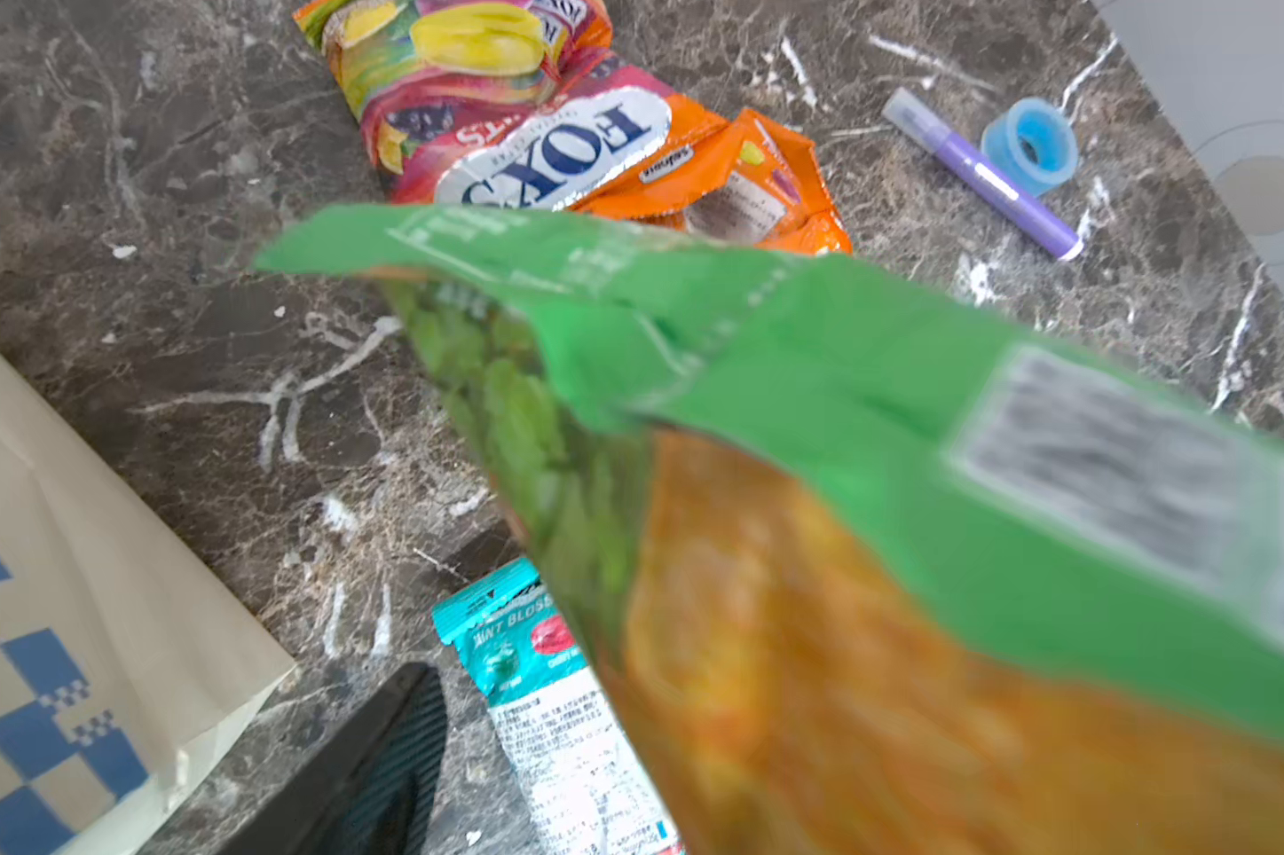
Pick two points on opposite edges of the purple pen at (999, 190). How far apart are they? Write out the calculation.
Actual size ≈ 13.2 cm
Edge pixels: (891, 98), (1075, 255)
Size in pixels = √((1075 − 891)² + (255 − 98)²) = 242 px
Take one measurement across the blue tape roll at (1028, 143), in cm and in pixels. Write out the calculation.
Actual size ≈ 5.0 cm
Edge pixels: (1004, 115), (1068, 179)
Size in pixels = √((1068 − 1004)² + (179 − 115)²) = 91 px
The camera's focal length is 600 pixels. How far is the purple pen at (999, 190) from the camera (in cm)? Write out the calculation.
Depth = focal length × actual size / size in pixels = 600 × 13.2 / 242 = 32.7 cm
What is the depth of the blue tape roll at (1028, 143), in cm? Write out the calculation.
Depth = focal length × actual size / size in pixels = 600 × 5.0 / 91 = 33.0 cm
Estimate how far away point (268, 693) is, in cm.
19.7
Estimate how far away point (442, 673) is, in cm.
22.2
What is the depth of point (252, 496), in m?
0.218
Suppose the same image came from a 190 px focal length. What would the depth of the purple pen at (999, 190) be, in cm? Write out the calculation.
Depth = focal length × actual size / size in pixels = 190 × 13.2 / 242 = 10.4 cm
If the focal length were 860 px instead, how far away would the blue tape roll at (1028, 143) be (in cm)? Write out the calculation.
Depth = focal length × actual size / size in pixels = 860 × 5.0 / 91 = 47.3 cm
